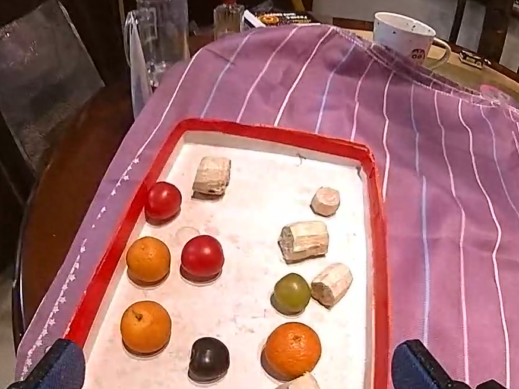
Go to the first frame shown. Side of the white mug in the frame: right.
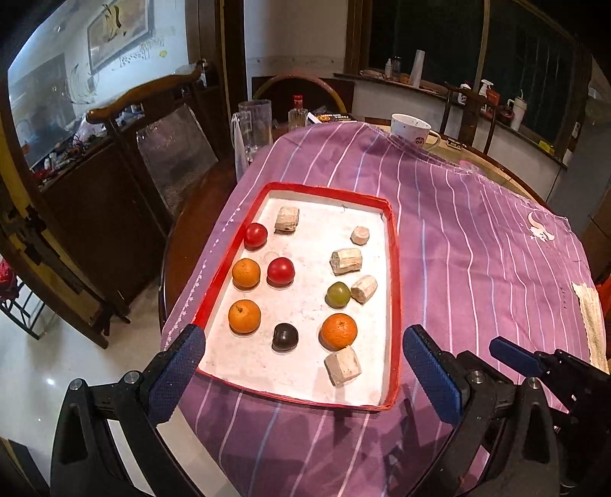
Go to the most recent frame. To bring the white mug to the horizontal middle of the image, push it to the left.
